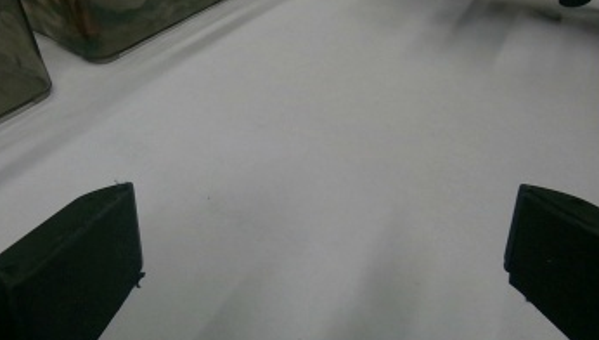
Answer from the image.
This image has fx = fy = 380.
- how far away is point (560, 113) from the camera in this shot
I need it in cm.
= 24.6
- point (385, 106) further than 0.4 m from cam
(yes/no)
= No
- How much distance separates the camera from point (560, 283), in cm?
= 7.2
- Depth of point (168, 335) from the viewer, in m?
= 0.121
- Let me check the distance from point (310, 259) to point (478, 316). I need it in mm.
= 67
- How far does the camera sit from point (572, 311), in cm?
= 7.1
